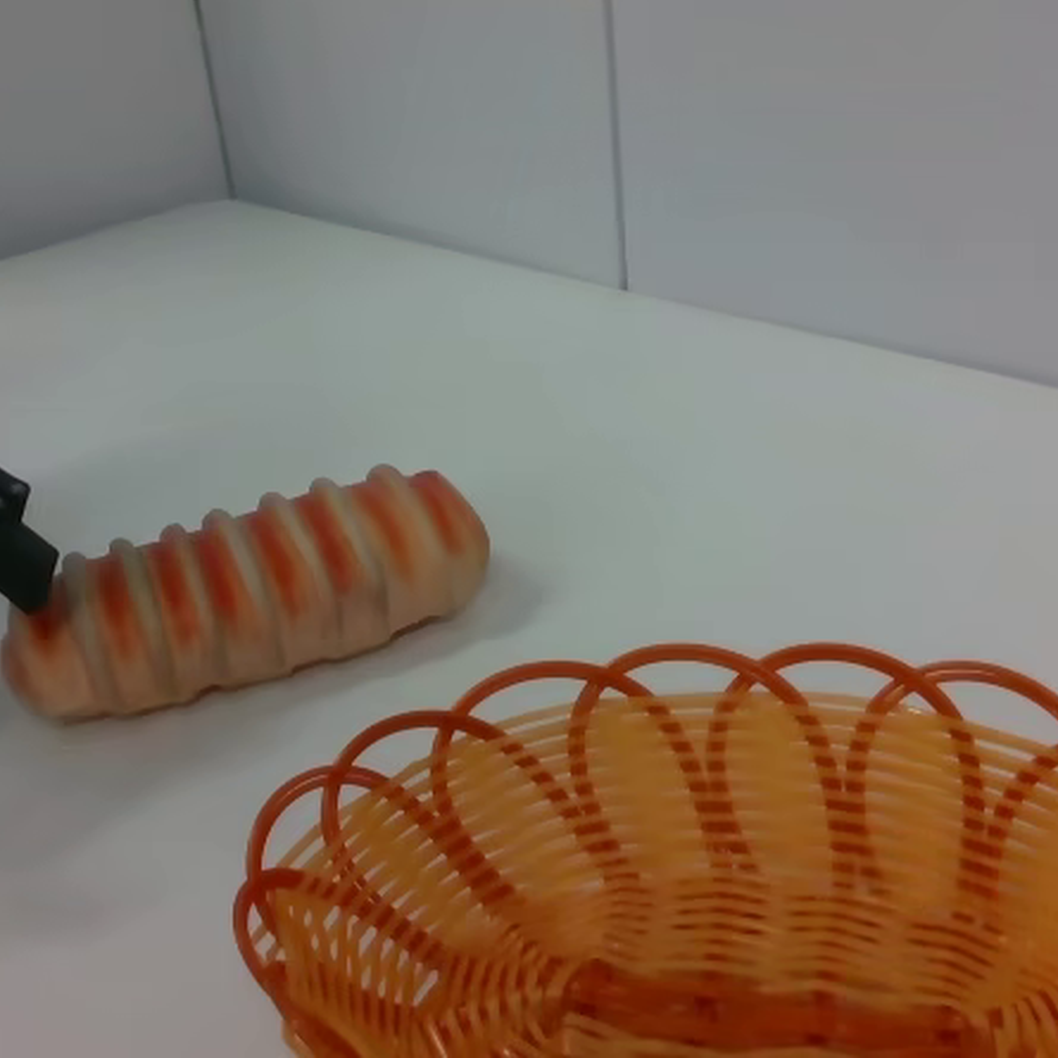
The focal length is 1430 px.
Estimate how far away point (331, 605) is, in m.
0.416
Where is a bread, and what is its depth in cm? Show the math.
Position in the image: (250, 593)
Edges: (4, 668), (484, 524)
Apparent size = sqrt((484 - 4)^2 + (668 - 524)^2) = 501 px
True size: about 14.8 cm
Depth = focal length * true size / apparent size = 1430 * 14.8 / 501 = 42.2 cm
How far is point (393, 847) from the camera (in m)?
0.315
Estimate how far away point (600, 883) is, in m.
0.319
